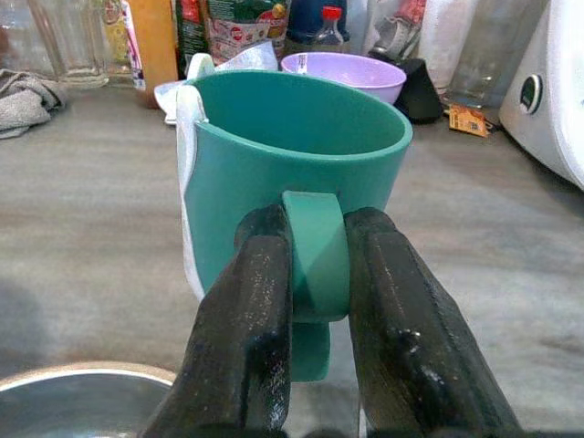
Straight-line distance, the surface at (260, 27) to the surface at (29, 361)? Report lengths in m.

That's roughly 0.395 meters.

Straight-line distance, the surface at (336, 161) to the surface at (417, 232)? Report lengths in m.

That's roughly 0.205 meters.

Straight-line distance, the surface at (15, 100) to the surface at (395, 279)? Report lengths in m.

That's roughly 0.433 meters.

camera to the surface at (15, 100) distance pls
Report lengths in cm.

It's about 36.3 centimeters away.

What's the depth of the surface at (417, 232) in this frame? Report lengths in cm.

About 28.1 centimeters.

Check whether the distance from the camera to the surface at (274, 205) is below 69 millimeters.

no

